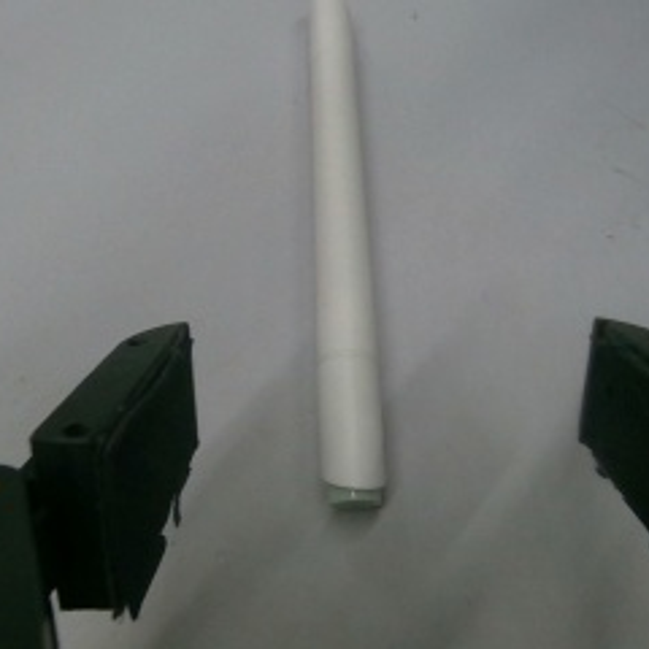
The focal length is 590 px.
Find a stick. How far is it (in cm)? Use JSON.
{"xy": [347, 271], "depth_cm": 13.3}
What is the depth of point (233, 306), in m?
0.137
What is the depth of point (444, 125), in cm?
16.1
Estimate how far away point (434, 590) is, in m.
0.110
